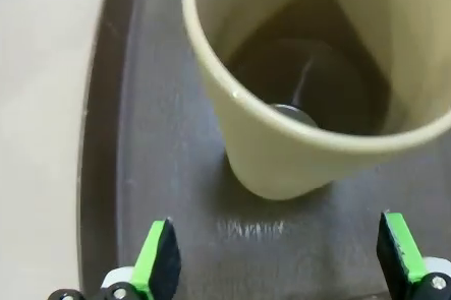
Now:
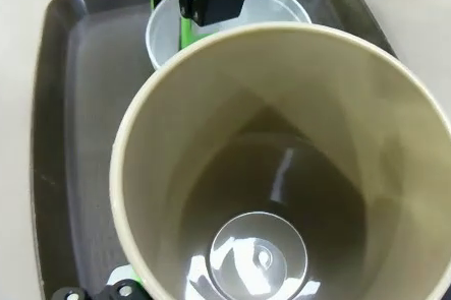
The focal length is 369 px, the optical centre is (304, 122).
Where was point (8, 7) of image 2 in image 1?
out of view
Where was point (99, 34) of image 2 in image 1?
out of view
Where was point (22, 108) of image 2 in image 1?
out of view
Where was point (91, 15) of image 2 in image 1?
out of view
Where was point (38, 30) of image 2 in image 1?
out of view
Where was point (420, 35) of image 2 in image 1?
out of view
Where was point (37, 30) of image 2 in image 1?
out of view
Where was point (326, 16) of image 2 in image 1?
out of view
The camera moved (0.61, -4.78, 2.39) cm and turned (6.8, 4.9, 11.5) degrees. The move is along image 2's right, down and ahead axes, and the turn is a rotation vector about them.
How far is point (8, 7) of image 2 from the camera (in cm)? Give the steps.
Same point in image 1: out of view, so can't triangulate
Depth by eye ≈ 28.5 cm
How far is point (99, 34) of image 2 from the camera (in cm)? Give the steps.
Same point in image 1: out of view, so can't triangulate
Depth by eye ≈ 28.6 cm
